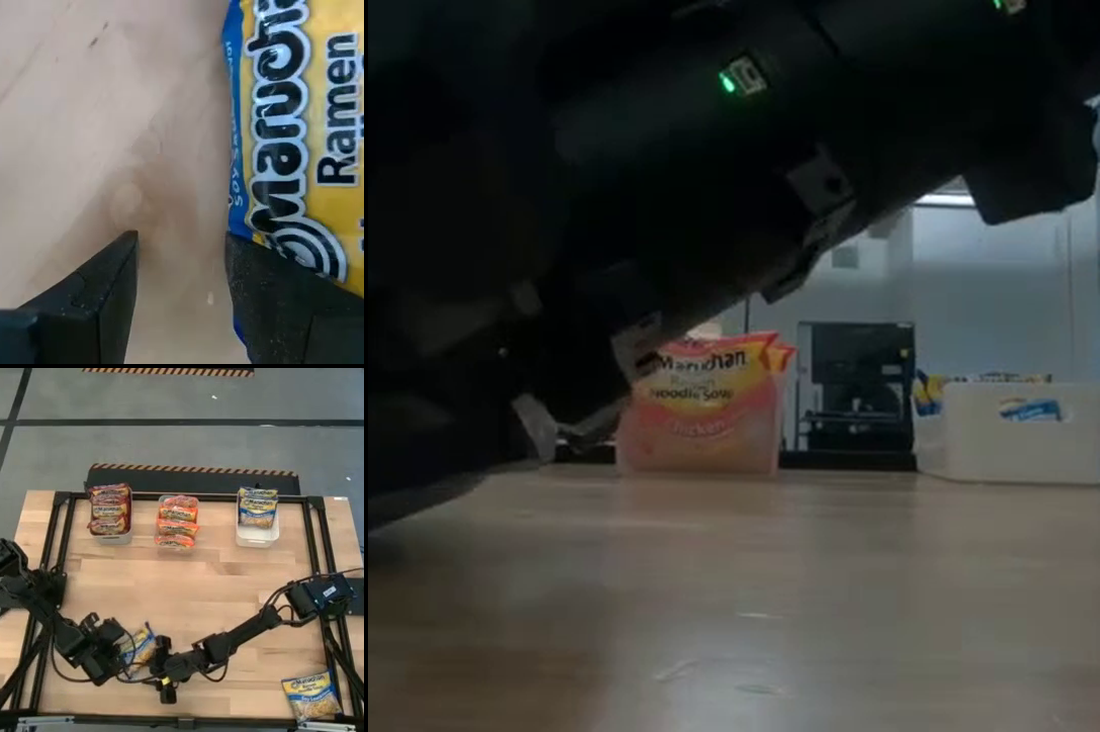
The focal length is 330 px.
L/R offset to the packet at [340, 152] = right 0.04 metres
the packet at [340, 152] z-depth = 0.08 metres
